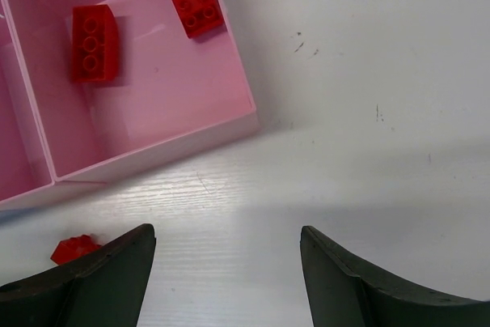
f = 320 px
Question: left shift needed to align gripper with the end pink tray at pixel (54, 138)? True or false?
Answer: true

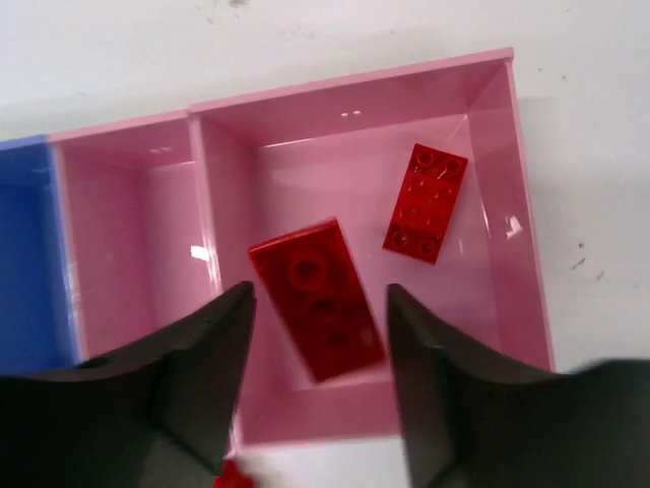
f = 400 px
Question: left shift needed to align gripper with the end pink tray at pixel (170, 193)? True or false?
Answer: true

